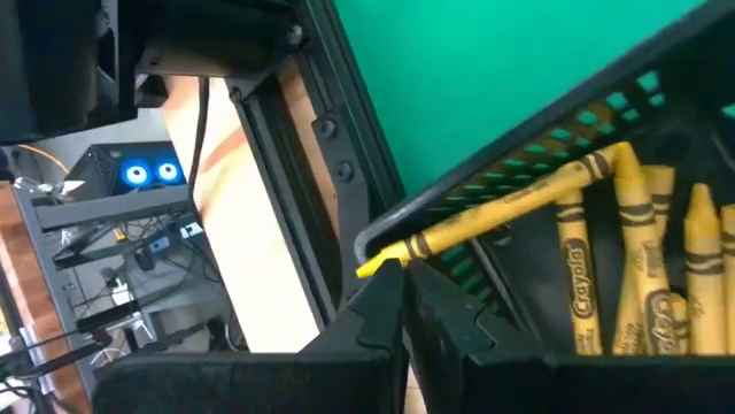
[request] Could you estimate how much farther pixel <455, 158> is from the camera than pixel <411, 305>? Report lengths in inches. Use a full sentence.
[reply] The difference in camera distance, pixel <455, 158> minus pixel <411, 305>, is 2.5 inches.
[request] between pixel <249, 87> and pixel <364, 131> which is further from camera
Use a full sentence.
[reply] Between pixel <249, 87> and pixel <364, 131>, the more distant from the lens is pixel <249, 87>.
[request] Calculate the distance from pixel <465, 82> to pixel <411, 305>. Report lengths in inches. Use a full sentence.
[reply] From pixel <465, 82> to pixel <411, 305> it is 3.8 inches.
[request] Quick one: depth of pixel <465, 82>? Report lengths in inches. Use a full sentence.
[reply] Seen from the camera, pixel <465, 82> lies at a depth of 5.8 inches.
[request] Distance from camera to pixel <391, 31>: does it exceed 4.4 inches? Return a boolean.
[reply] True
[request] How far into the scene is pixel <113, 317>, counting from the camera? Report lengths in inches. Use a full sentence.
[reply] The distance between the lens and pixel <113, 317> is 85.2 inches.
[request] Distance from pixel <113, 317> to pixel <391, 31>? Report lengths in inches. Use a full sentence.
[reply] The Euclidean distance from pixel <391, 31> to pixel <113, 317> measures 103.0 inches.
